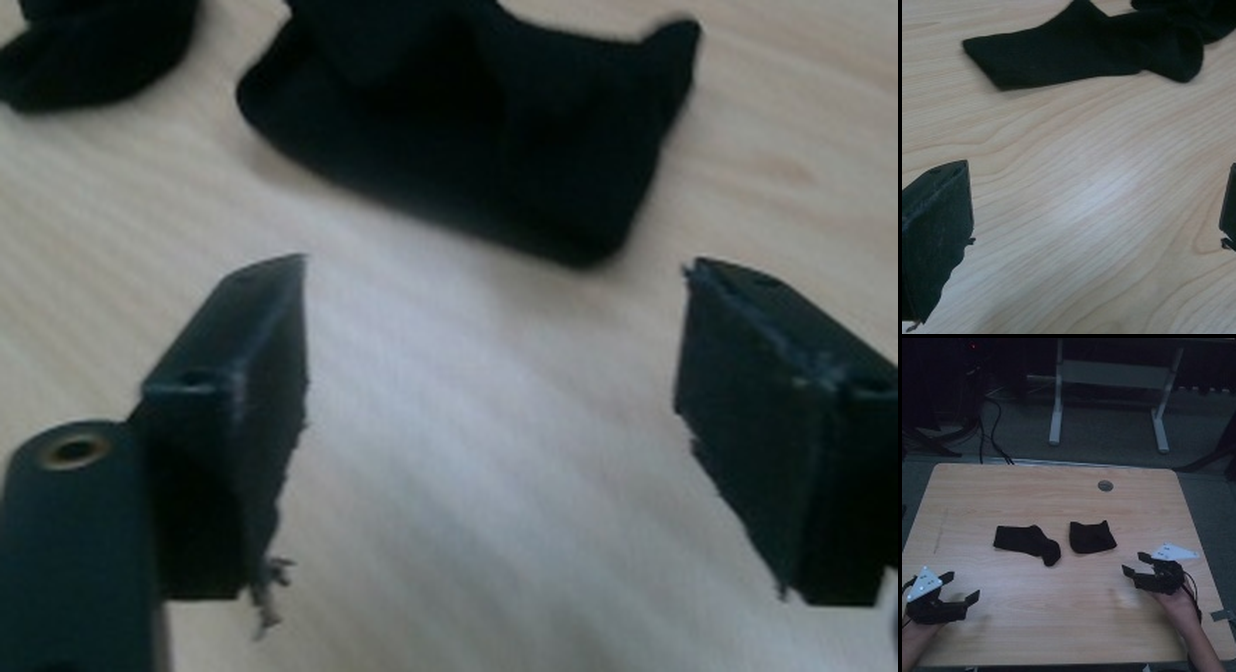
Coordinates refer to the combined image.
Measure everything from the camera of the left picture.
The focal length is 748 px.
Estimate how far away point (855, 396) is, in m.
0.07
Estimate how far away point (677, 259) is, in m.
0.19
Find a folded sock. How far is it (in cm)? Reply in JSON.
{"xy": [474, 111], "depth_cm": 19.4}
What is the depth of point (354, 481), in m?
0.15
